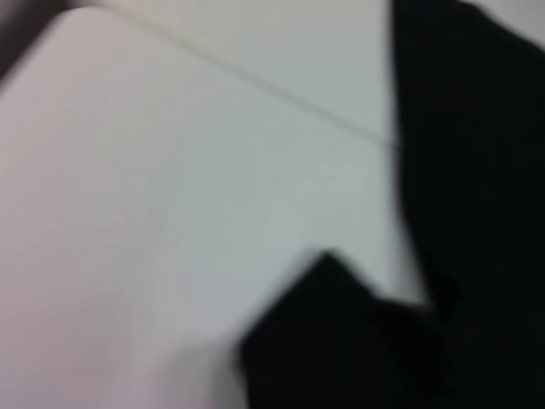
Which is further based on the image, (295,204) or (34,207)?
(295,204)

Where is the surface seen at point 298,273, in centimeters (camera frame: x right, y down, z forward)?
(1.7, 3.5, 27.4)

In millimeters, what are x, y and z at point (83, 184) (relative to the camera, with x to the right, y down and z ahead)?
(-87, -11, 249)

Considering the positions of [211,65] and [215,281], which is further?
[211,65]

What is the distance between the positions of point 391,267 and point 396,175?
0.08 metres

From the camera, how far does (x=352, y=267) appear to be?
294 millimetres

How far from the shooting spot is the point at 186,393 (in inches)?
8.44

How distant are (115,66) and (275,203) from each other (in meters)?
0.12

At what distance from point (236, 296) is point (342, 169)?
128mm

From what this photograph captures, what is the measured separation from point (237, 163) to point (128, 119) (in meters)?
0.07

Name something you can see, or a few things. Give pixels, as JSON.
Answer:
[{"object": "shirt", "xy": [341, 342]}]

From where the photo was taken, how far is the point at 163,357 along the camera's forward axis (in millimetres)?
219

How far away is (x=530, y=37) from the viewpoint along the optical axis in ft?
1.95

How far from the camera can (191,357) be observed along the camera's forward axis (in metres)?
0.22

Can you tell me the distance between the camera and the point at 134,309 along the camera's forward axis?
0.741ft

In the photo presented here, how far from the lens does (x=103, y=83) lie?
29.0cm

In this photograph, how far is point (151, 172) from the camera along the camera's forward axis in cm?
27.2
